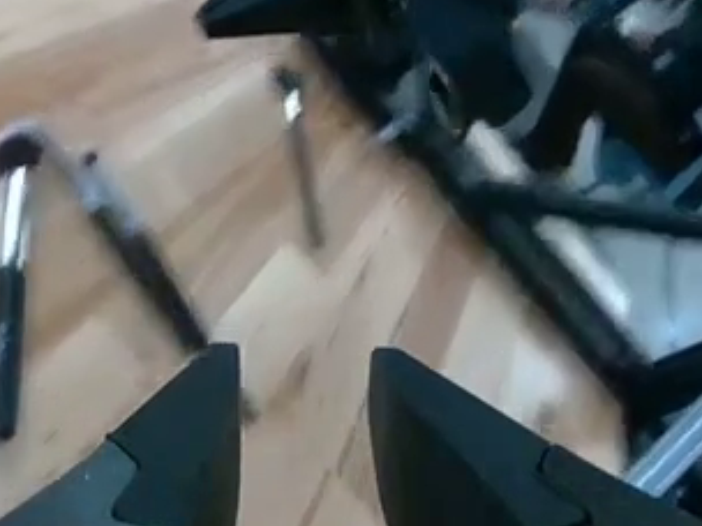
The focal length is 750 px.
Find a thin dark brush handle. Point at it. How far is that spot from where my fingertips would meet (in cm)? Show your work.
Where the fingertips would meet: pixel (319, 386), depth ≈ 11.0 cm
Thin dark brush handle: pixel (5, 349), depth ≈ 28.0 cm
Forward = object depth - fingertip depth = 28.0 - 11.0 = 17.0 cm
Right of the fingertips ≈ -10.2 cm
Down from the fingertips ≈ 1.6 cm
Distance = √(forward² + right² + down²) = √(17.0² + (-10.2)² + 1.6²) = 19.9 cm
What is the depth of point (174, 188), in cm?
39.9
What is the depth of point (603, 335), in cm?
62.1
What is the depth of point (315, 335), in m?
0.41
